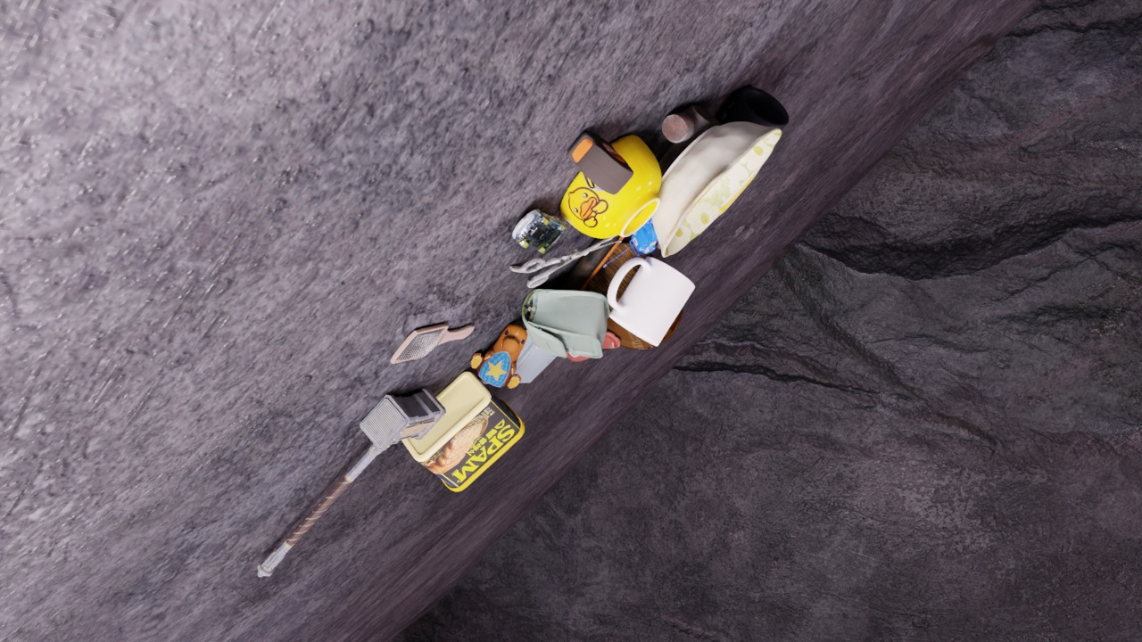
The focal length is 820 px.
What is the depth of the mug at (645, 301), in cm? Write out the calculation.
Endpoints: (667, 264), (626, 330)
Physical size ≈ 10.0 cm
Size in the image = √((667 − 626)² + (330 − 264)²) = 78 px
Distance = focal length × physical size / size in the image = 820 × 10.0 / 78 = 105.1 cm
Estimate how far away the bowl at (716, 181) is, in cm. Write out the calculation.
Endpoints: (776, 127), (661, 255)
Physical size ≈ 19.6 cm
Size in the image = √((776 − 661)² + (255 − 127)²) = 172 px
Distance = focal length × physical size / size in the image = 820 × 19.6 / 172 = 93.4 cm
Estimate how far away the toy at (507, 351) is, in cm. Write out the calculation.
Endpoints: (510, 323), (510, 389)
Physical size ≈ 8.8 cm
Size in the image = 389 − 323 = 66 px
Distance = focal length × physical size / size in the image = 820 × 8.8 / 66 = 109.3 cm
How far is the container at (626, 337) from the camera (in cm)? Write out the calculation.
Endpoints: (600, 261), (667, 341)
Physical size ≈ 15.2 cm
Size in the image = √((667 − 600)² + (341 − 261)²) = 104 px
Distance = focal length × physical size / size in the image = 820 × 15.2 / 104 = 119.8 cm
